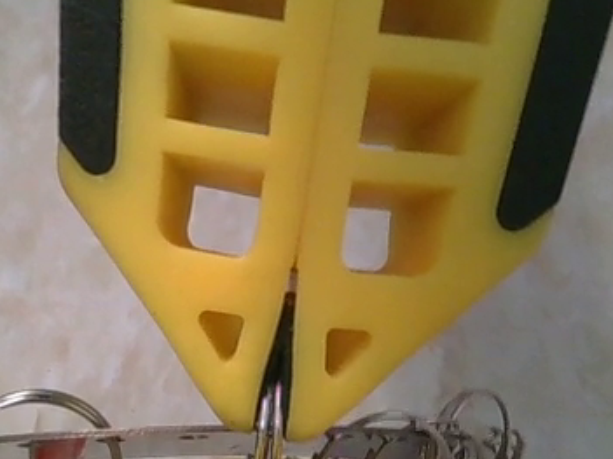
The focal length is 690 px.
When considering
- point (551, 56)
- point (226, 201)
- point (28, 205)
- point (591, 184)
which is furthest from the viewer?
point (591, 184)

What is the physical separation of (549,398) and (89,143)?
326 millimetres

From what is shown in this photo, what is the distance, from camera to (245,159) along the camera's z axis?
0.235 feet

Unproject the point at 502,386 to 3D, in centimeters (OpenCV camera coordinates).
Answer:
(9.6, 7.8, 34.5)

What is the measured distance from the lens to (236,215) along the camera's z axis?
34.8 centimetres

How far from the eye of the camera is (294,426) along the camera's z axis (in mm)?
81

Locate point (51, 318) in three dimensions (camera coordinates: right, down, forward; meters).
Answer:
(-0.114, 0.040, 0.298)

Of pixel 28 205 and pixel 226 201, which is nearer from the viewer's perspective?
pixel 28 205

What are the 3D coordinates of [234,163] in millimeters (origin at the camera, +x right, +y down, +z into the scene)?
(-8, -7, 72)

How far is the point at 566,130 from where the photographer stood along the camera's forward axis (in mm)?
72

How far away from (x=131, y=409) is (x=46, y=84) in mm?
178

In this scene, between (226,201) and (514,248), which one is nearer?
(514,248)

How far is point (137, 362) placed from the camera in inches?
11.83

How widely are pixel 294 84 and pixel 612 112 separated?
0.445 metres

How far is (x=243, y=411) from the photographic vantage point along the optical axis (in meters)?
0.081

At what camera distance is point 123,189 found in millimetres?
73

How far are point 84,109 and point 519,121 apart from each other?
45mm

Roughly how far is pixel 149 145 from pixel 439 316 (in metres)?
0.037

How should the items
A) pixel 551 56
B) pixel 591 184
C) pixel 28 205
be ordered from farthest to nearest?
1. pixel 591 184
2. pixel 28 205
3. pixel 551 56

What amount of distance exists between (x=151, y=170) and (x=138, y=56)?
12 mm

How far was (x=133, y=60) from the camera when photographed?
69 millimetres

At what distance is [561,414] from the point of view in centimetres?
34.6
